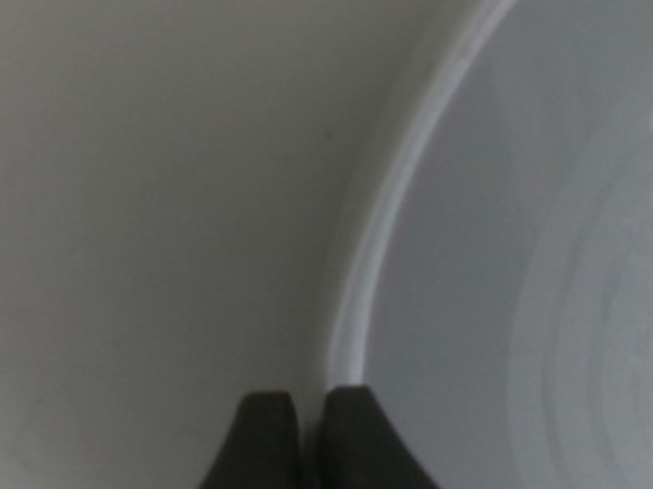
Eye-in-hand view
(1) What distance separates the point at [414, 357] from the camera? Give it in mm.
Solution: Approximately 131 millimeters
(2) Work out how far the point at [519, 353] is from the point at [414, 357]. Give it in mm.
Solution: Approximately 15 millimeters
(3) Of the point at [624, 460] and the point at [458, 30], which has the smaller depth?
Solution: The point at [458, 30]
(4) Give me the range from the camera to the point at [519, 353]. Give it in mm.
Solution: Approximately 135 millimeters
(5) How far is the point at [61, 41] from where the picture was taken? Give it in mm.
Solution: Approximately 124 millimeters
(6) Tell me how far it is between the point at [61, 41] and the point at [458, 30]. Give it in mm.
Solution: Approximately 49 millimeters
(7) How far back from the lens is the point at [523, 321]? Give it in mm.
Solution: Approximately 134 millimeters
